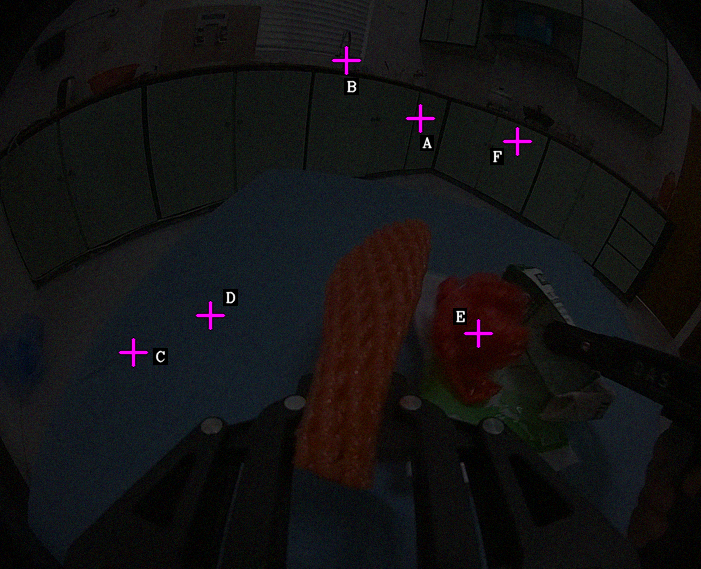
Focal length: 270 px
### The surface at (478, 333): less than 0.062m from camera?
No

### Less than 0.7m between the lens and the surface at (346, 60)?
No

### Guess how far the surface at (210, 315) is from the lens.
0.180m

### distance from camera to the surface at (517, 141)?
1.588m

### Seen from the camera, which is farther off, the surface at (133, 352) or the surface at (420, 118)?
The surface at (420, 118)

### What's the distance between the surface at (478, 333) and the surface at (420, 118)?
2.247m

